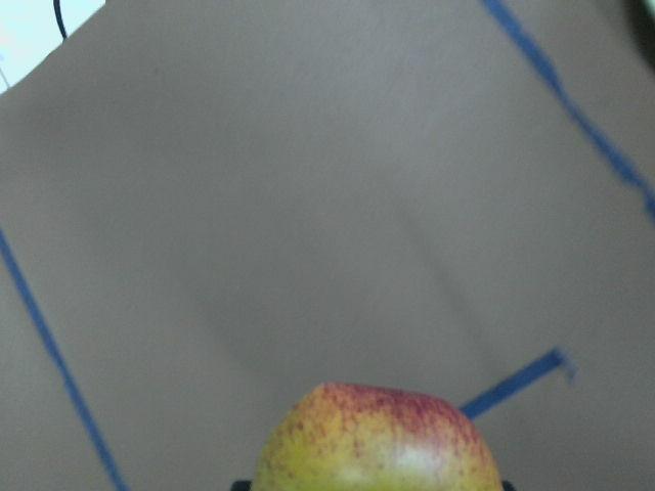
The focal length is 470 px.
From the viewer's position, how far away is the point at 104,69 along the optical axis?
1.230 ft

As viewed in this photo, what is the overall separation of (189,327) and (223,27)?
22.4 centimetres

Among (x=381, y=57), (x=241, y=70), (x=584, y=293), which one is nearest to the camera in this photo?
(x=584, y=293)

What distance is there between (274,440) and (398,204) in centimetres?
20.4

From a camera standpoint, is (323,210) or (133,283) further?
(133,283)

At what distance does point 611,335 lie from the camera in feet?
0.906

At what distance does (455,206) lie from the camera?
30.3 cm

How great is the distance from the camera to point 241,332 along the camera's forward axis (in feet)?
1.089

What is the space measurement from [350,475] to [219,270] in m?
0.238

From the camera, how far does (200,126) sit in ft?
1.153

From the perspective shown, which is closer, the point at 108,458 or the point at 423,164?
the point at 423,164

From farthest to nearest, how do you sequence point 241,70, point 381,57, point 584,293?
point 241,70, point 381,57, point 584,293

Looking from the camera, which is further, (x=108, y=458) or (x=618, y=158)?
(x=108, y=458)

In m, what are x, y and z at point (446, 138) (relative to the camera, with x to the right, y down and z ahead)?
(0.077, -0.069, 0.308)

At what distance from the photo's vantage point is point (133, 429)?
0.346m

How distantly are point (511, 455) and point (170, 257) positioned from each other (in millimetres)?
263

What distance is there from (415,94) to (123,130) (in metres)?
0.223

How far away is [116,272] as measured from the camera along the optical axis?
35.9cm

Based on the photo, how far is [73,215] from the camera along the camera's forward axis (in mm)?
372

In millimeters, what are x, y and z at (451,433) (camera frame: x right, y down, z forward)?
(34, 53, 132)

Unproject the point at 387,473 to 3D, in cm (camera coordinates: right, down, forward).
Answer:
(1.5, 5.8, 12.0)

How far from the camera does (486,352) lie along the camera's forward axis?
0.292 metres

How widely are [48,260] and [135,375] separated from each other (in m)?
0.119
